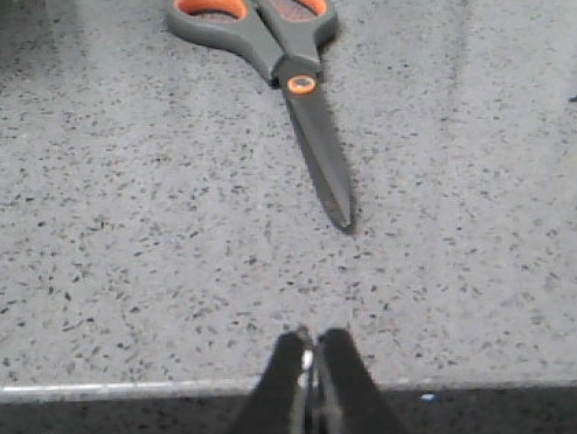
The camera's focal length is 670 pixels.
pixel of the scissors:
x=287, y=66
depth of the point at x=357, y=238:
20.4 cm
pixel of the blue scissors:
No blue scissors visible
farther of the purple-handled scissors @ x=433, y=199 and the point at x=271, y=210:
Not in the image
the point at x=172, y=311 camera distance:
18.3 cm
